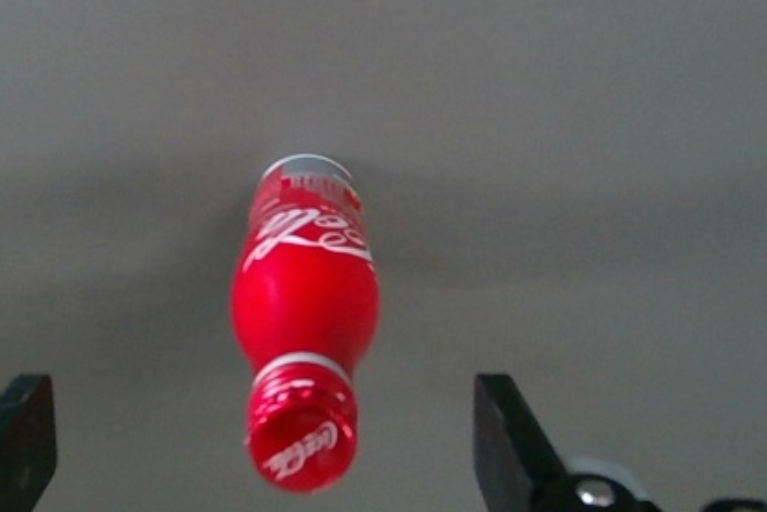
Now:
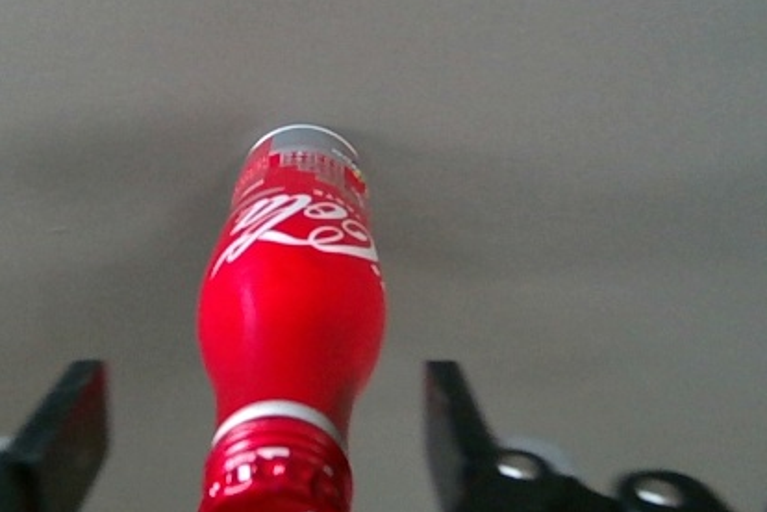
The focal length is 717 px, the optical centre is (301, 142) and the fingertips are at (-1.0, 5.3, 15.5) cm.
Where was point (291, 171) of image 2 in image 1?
[301, 191]
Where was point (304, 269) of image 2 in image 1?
[317, 263]
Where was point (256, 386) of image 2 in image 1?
[284, 344]
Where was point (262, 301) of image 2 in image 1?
[285, 286]
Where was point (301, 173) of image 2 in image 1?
[309, 193]
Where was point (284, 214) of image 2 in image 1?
[299, 223]
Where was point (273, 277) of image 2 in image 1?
[293, 269]
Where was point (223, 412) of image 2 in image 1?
[258, 365]
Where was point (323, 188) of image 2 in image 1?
[328, 204]
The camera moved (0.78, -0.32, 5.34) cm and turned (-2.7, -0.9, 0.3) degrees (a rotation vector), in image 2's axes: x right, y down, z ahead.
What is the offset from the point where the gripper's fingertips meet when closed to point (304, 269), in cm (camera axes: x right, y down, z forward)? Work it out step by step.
Match in image 1: (317, 263)
Lens distortion: small
Without the rotation = (317, 263) rotated by (2.7, 0.9, -0.3) degrees = (329, 228)
Disparity in y = 228 - 269 = -41 px
Pixels from centre = 228 - 142 = 86 px
Depth = (focal length * move down - pixels from centre * move ahead) / disparity = (717 * (-0.32) - 86 * 5.34) / (-41) = (-229.44 - 459.24) / (-41) = -688.68 / (-41) = 16.8 cm
Right of the camera = (x - centre x) * depth / focal length = (304 - 301) * 16.8 / 717 = 0.1 cm
Down from the camera = (y - centre y) * depth / focal length = (269 - 142) * 16.8 / 717 = 3.0 cm
From the fingertips = (right, down, depth) - fingertips = (0.1, 3.0, 16.8) - (-1.0, 5.3, 15.5) = (1.1, -2.3, 1.3) cm
Between the fingers? no
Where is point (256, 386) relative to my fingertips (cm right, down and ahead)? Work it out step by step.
Match in image 1: (284, 344)
Lens distortion: small
Without the rotation = (284, 344) rotated by (2.7, 0.9, -0.3) degrees = (296, 308)
Disparity in y = 308 - 386 = -78 px
Pixels from centre = 308 - 142 = 166 px
Depth = (focal length * move down - pixels from centre * move ahead) / disparity = (717 * (-0.32) - 166 * 5.34) / (-78) = (-229.44 - 886.44) / (-78) = -1115.88 / (-78) = 14.3 cm
Right of the camera = (x - centre x) * depth / focal length = (256 - 301) * 14.3 / 717 = -0.9 cm
Down from the camera = (y - centre y) * depth / focal length = (386 - 142) * 14.3 / 717 = 4.9 cm
From the fingertips = (right, down, depth) - fingertips = (-0.9, 4.9, 14.3) - (-1.0, 5.3, 15.5) = (0.1, -0.4, -1.2) cm
Between the fingers? yes
